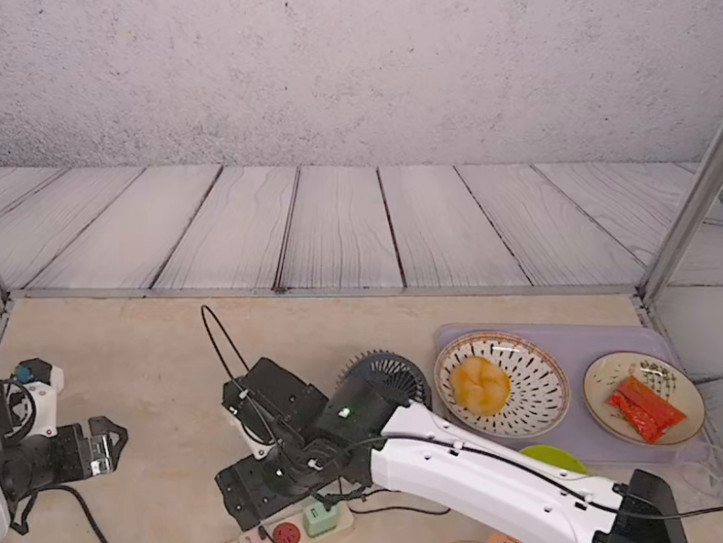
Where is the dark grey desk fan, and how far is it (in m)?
(400, 377), 0.970 m
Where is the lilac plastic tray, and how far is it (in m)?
(579, 347), 1.120 m
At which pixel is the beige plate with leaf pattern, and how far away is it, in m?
(645, 397), 1.060 m
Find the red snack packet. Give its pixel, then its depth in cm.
(632, 402), 104.2 cm
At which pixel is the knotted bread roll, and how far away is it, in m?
(480, 385), 1.054 m
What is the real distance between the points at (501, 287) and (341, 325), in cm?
31.1
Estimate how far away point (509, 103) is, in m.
0.998
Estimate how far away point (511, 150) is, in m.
1.058
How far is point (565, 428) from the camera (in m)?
1.015
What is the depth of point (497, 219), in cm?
115.5
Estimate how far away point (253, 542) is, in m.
0.850
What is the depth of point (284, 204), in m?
1.132
